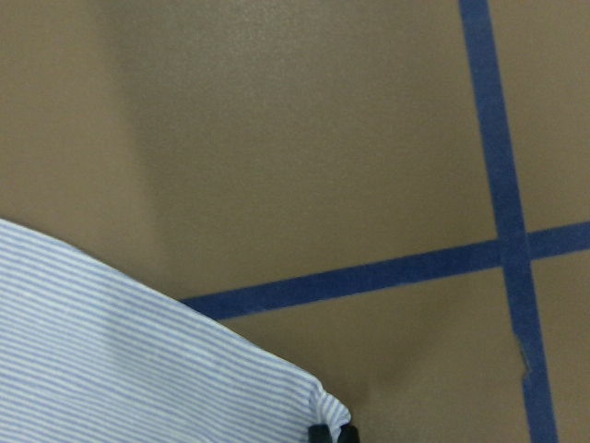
Less than 25 centimeters from the camera: is that where the spot at (67,41) is?
A) Yes
B) No
A
For this image, determine the depth of the spot at (205,314).
A) 7.6 centimeters
B) 15.4 centimeters
C) 31.5 centimeters
D) 3.7 centimeters
B
is the spot at (135,96) further away than 7 centimeters from cam
A) No
B) Yes
B
Estimate the distance that separates the spot at (562,353) and the spot at (135,96).
A) 17.9 centimeters
B) 12.4 centimeters
A
depth of the spot at (153,417)
A) 31.0 centimeters
B) 15.4 centimeters
B
